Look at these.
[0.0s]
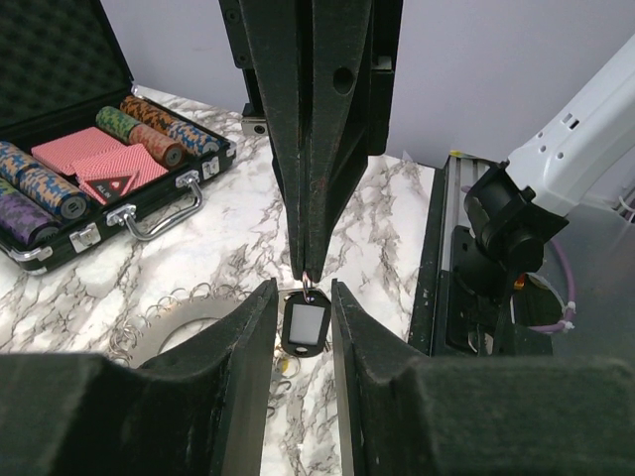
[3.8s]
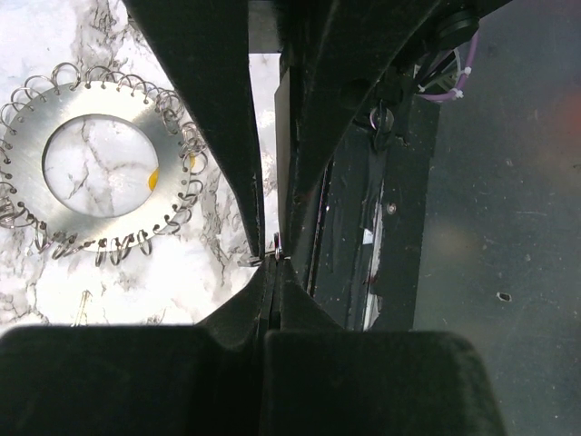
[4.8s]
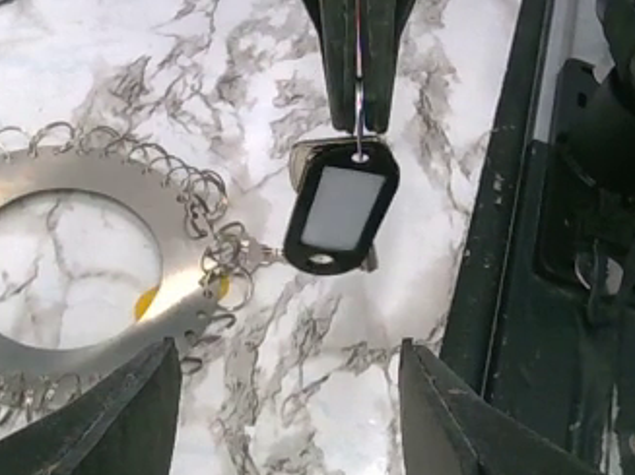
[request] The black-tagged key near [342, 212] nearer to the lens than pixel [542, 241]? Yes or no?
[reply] Yes.
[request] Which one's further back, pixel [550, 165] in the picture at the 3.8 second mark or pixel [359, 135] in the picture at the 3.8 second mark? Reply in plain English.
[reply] Pixel [550, 165] in the picture at the 3.8 second mark is further away.
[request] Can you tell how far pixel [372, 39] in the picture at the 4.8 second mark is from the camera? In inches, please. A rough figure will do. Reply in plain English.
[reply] Its depth is about 6 in.
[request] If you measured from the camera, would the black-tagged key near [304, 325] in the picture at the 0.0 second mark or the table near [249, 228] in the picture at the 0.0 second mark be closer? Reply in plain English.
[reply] The black-tagged key is closer to the camera.
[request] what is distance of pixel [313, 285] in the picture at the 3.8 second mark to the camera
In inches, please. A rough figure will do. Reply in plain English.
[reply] Pixel [313, 285] in the picture at the 3.8 second mark sits about 14 in away.
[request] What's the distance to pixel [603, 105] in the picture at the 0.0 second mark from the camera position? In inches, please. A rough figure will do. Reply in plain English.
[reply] Roughly 12 in.
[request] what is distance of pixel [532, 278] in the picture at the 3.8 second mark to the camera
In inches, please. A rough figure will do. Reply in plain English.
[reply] 18 in, roughly.
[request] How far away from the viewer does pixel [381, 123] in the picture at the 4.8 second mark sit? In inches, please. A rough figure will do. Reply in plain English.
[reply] Approximately 7 in.
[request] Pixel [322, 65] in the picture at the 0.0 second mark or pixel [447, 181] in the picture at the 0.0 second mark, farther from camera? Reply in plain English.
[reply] That would be pixel [447, 181] in the picture at the 0.0 second mark.
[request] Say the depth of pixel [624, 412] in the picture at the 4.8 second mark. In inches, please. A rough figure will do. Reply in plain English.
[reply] 15 in from the camera.
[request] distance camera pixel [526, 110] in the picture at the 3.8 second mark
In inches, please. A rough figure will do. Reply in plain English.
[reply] Estimated at 19 in.
